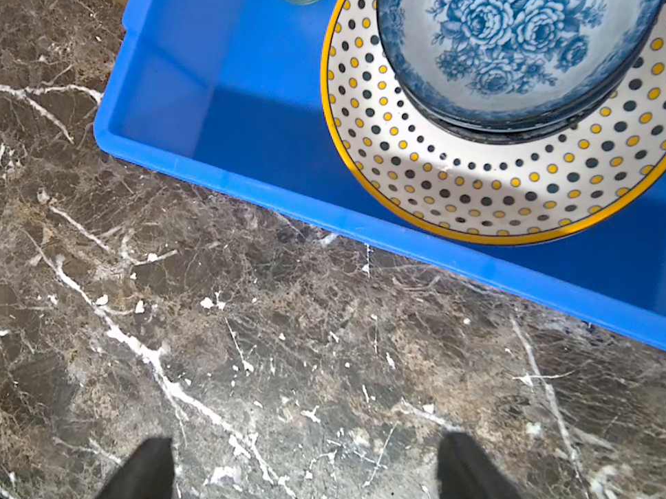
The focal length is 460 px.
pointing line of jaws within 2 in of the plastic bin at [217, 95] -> no
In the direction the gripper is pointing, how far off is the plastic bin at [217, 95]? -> approximately 0.320 m
